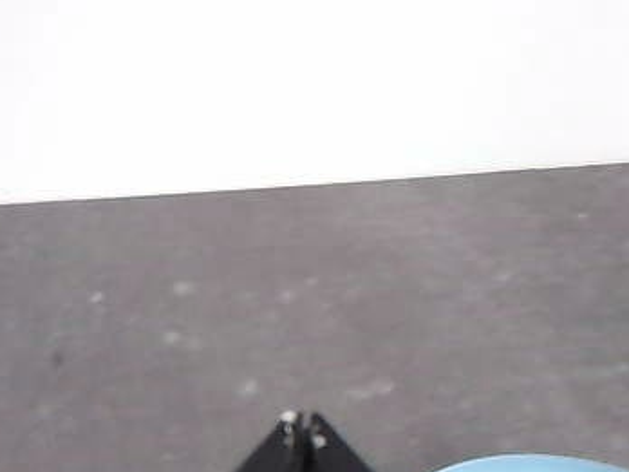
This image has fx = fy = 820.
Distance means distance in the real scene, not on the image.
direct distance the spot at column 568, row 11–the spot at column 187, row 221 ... 44.2 centimeters
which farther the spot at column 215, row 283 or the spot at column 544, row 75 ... the spot at column 544, row 75
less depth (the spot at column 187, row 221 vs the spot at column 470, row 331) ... the spot at column 470, row 331
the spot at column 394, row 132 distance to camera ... 85.7 centimeters
